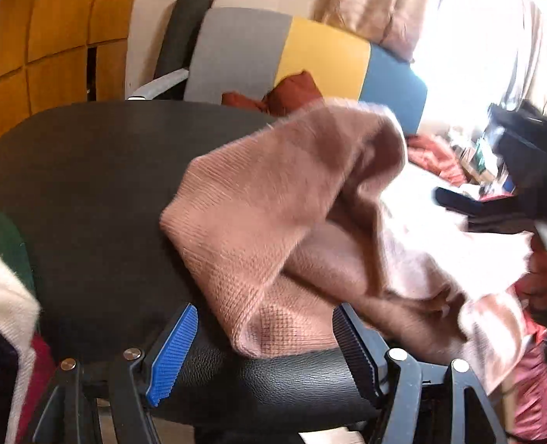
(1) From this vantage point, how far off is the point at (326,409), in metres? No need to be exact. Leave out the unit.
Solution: 0.13
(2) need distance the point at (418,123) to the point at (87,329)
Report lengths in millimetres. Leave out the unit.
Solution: 1368
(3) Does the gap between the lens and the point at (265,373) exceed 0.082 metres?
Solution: Yes
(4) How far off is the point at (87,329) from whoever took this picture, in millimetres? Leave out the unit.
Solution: 126
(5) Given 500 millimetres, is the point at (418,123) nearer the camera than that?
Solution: No
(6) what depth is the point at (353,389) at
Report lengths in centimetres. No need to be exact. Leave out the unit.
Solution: 15
